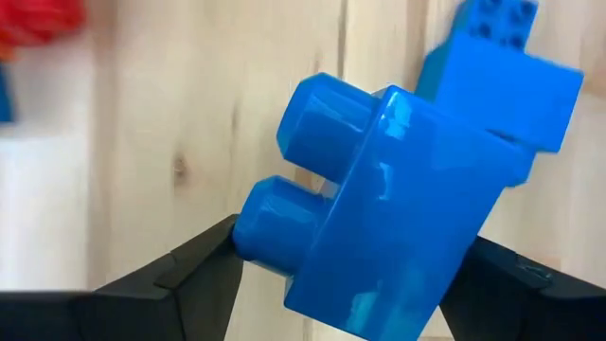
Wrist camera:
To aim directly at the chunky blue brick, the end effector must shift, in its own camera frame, up.
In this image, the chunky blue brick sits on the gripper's right.
